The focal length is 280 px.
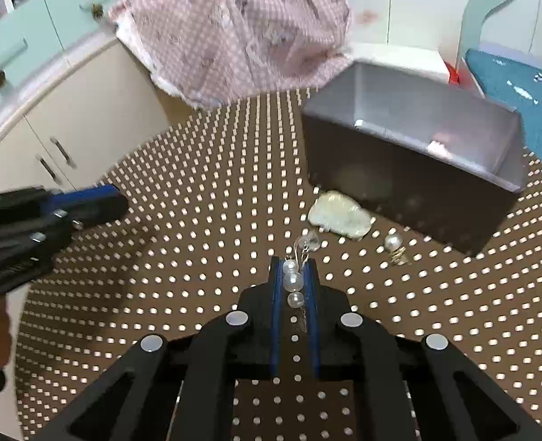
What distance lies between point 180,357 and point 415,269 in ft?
0.482

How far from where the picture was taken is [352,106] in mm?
216

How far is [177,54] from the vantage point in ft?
2.347

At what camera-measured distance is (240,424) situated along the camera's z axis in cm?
12.2

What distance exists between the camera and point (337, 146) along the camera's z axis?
0.531 feet

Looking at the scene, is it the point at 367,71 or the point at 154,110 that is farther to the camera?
the point at 154,110

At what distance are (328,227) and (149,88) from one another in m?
1.019

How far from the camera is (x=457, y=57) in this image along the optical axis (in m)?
0.979

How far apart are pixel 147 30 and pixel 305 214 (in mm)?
895

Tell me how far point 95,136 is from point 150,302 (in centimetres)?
82.3

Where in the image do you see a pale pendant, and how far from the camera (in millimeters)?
(339,216), 182 millimeters

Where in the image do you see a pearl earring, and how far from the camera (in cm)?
[394, 246], 16.3 cm

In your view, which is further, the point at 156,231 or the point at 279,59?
the point at 279,59

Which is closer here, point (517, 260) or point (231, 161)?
point (517, 260)

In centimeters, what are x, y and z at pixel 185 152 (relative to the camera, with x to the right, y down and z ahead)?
(-8.8, -6.8, 26.8)

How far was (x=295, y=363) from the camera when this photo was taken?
0.458ft

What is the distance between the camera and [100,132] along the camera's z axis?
762mm

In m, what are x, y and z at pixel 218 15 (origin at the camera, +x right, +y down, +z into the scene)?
(-0.151, -0.533, 0.574)

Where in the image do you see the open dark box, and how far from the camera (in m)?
[404, 169], 0.140 m

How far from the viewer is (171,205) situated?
22.8cm
